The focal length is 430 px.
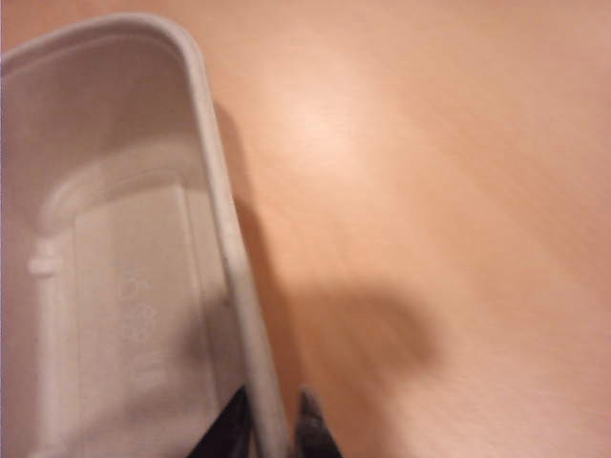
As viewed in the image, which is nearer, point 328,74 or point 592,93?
point 592,93

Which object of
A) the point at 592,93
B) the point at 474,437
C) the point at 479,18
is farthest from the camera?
the point at 479,18

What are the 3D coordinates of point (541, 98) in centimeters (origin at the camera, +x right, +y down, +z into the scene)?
(8.8, -4.9, 16.7)

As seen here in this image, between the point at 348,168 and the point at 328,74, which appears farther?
the point at 328,74

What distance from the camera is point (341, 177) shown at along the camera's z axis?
0.171 m

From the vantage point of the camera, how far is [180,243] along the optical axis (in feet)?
0.539

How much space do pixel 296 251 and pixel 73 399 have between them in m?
0.093

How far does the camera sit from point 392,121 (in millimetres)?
176

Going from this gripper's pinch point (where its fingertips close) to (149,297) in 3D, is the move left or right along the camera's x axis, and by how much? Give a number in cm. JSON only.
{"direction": "left", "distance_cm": 5.0}

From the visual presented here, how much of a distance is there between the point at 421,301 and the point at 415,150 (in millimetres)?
59

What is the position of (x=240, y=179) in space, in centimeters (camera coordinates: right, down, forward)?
(-3.0, -2.0, 18.1)

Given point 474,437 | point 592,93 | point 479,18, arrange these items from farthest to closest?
1. point 479,18
2. point 592,93
3. point 474,437

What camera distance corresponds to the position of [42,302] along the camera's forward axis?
166mm

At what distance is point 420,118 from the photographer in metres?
0.174

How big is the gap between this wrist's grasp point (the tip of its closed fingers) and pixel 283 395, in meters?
0.052

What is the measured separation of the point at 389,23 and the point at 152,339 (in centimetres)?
16.6

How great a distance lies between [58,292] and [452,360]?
0.146 meters

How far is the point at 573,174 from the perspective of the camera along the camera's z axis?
0.502 ft

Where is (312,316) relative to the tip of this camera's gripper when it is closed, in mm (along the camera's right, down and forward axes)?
(9, -6, 57)

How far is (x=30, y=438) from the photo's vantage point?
0.149 metres

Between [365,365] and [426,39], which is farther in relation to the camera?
[426,39]

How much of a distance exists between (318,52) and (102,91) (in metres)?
0.094

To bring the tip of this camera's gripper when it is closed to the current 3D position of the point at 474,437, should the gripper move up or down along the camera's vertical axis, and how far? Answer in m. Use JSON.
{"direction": "down", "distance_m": 0.025}

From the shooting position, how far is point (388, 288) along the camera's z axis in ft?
0.495

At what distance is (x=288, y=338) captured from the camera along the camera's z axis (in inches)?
5.95

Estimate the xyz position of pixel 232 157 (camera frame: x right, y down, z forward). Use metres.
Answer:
(-0.034, -0.030, 0.186)

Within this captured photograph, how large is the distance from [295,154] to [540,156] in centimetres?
9.2
